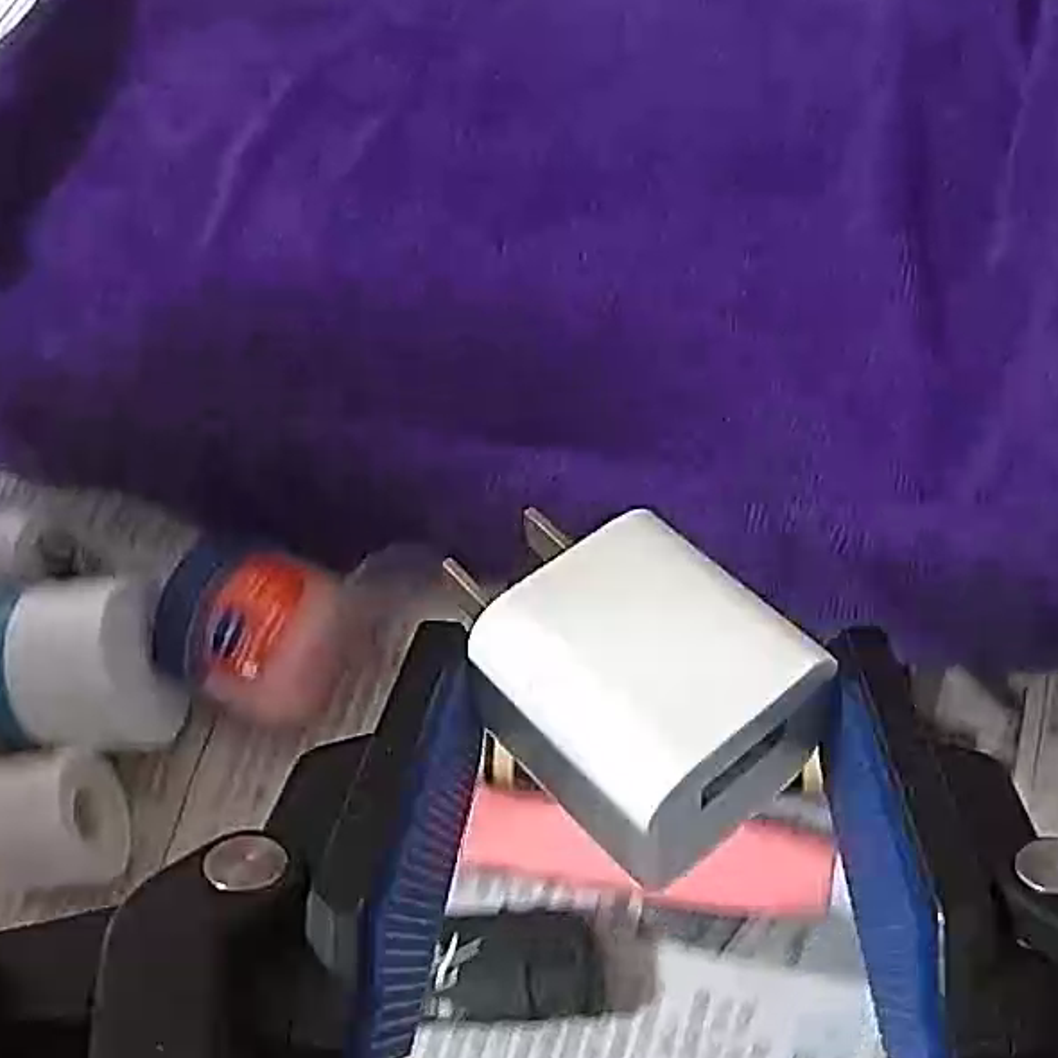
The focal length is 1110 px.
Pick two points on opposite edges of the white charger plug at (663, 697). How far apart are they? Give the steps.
Physical size ≈ 3.6 cm
Endpoints: (538, 569), (767, 804)
Size in pixels = √((767 − 538)² + (804 − 569)²) = 328 px
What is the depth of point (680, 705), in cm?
10.4
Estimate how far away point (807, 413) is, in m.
0.222
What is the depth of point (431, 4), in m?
0.325
